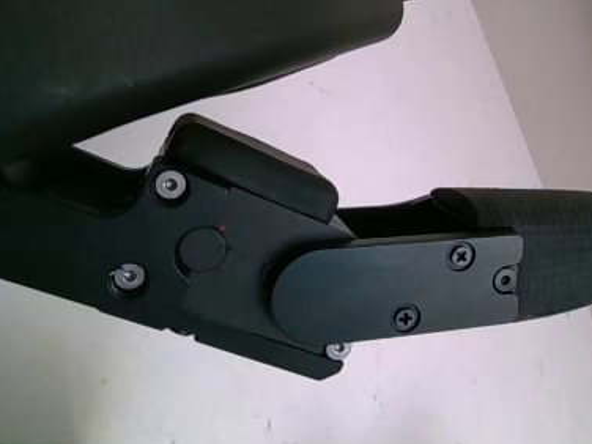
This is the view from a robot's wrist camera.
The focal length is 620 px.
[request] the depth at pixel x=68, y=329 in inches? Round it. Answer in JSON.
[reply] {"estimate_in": 7}
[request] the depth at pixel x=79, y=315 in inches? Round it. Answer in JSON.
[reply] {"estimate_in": 7}
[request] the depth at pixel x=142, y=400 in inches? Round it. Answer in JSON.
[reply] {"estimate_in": 7}
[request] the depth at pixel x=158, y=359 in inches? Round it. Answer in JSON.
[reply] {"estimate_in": 8}
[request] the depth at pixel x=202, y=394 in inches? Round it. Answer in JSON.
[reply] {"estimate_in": 8}
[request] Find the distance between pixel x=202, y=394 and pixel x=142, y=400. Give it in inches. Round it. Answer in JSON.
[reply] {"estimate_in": 1}
